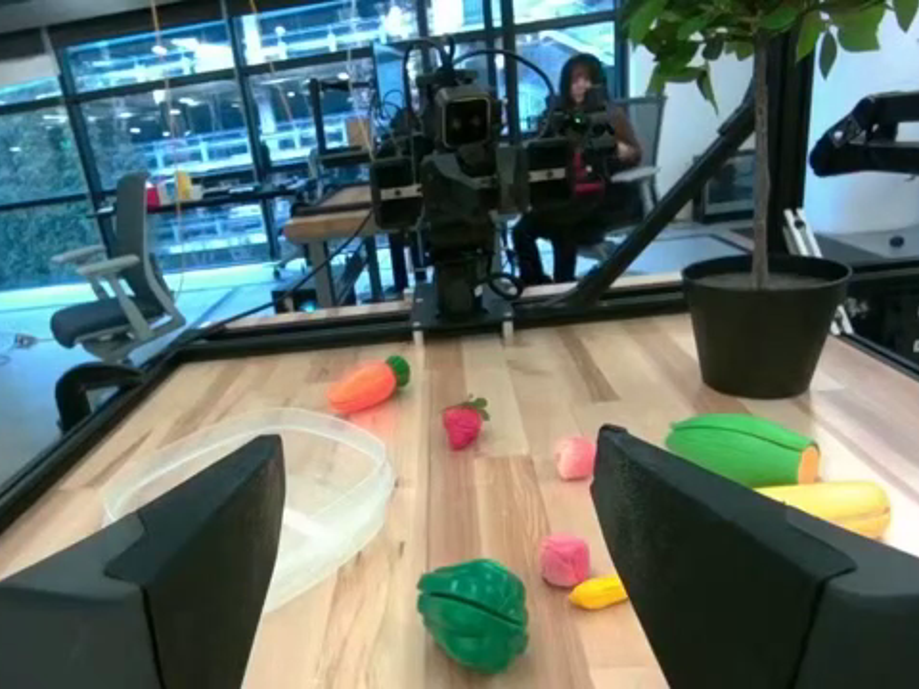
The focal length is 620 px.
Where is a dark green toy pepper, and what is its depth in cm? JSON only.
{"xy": [473, 596], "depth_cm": 28.5}
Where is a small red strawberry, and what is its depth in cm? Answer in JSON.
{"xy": [466, 418], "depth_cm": 49.8}
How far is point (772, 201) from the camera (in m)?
0.695
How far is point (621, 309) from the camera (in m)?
0.748
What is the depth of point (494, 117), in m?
0.569
